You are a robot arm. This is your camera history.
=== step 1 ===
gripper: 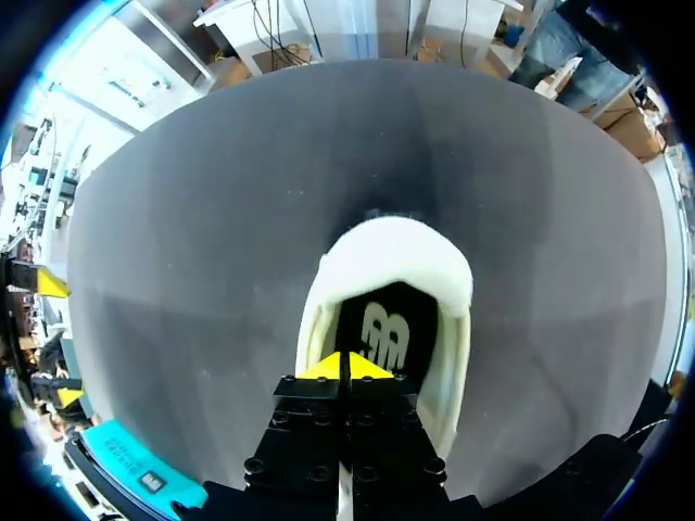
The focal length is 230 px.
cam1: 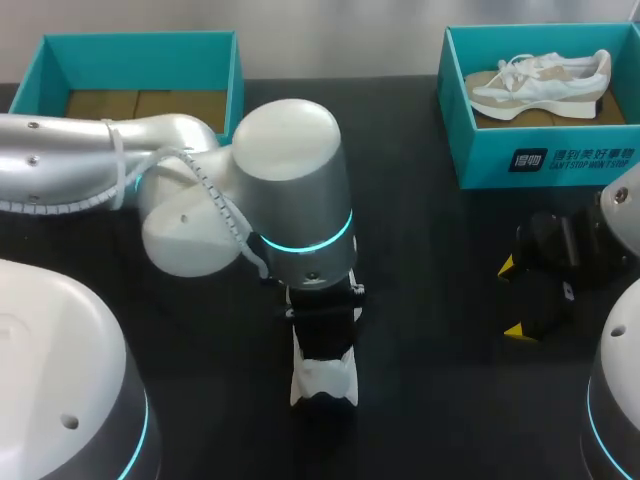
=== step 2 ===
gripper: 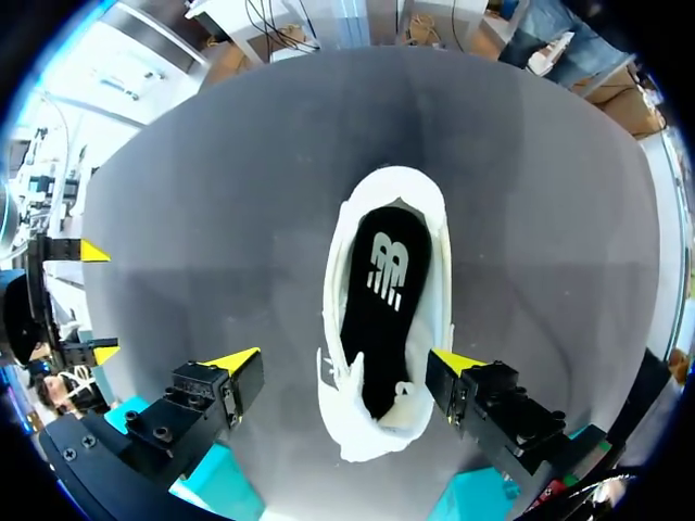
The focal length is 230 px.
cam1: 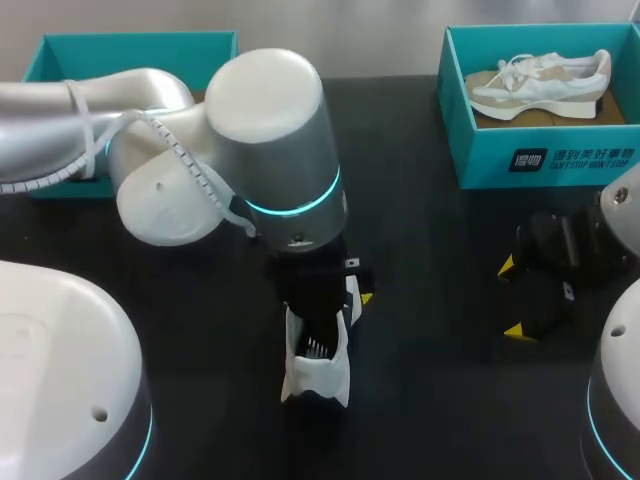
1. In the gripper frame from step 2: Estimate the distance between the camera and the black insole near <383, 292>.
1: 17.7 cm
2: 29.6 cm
1: 17.7 cm
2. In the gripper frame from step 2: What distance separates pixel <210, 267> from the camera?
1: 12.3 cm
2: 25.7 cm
2: 25.7 cm
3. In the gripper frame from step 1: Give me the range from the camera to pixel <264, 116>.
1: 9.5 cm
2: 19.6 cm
2: 19.6 cm
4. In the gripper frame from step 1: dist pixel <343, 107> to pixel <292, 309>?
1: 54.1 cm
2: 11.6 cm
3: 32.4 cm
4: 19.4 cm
4: 19.4 cm
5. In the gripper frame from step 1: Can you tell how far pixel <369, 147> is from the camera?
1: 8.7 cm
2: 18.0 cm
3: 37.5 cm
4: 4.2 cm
2: 18.0 cm
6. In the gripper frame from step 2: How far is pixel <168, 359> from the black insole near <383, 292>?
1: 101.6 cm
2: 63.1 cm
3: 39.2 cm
3: 39.2 cm
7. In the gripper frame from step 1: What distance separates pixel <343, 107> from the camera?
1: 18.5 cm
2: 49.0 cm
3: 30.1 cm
1: 18.5 cm
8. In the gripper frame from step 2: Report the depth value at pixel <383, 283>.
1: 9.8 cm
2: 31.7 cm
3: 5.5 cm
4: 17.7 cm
4: 17.7 cm
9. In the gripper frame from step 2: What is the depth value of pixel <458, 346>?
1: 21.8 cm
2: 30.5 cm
1: 21.8 cm
